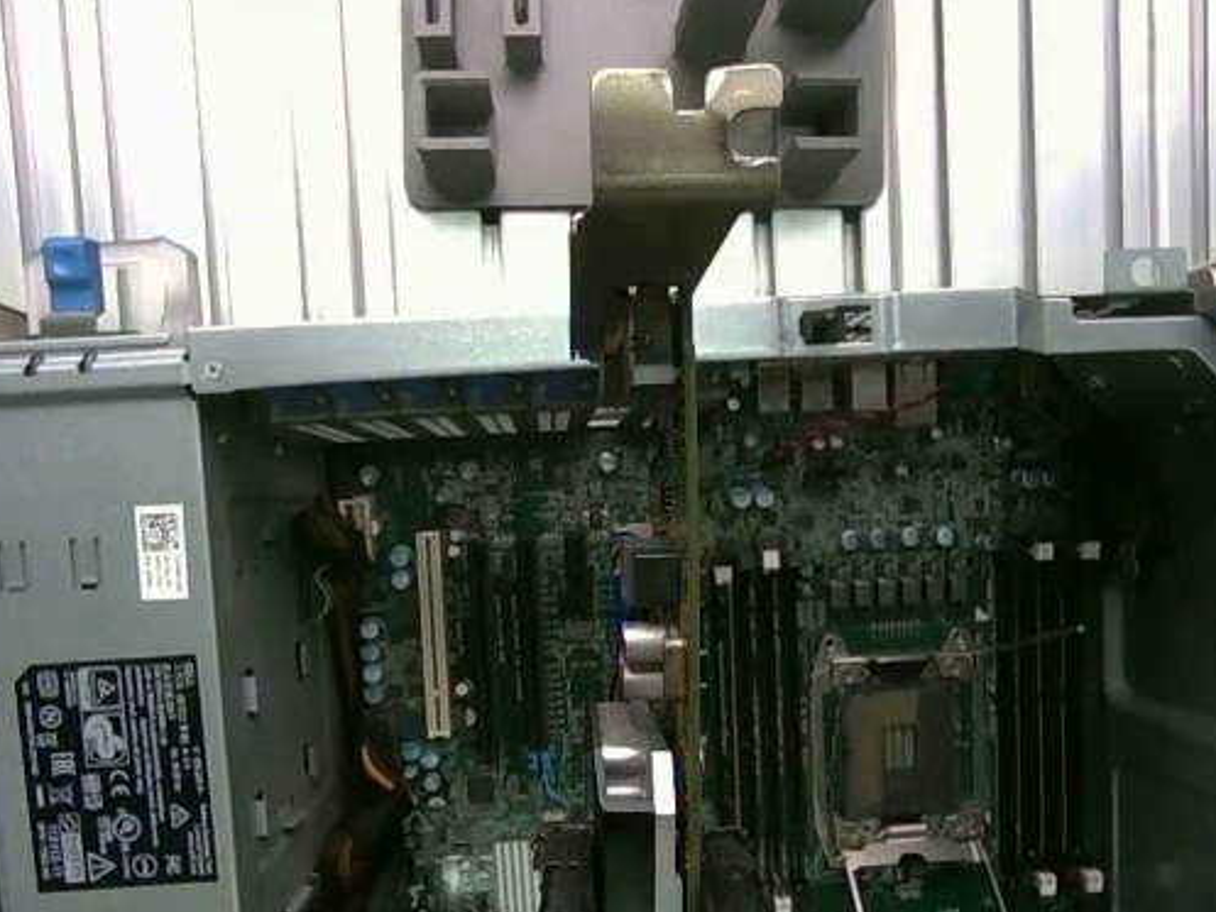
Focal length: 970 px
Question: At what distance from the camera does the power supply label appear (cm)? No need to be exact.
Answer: 26 centimetres, roughly.

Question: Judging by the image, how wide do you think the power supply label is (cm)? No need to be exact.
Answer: Just about 5 centimetres.

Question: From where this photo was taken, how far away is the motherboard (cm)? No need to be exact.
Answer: The camera is 41 centimetres from the motherboard.

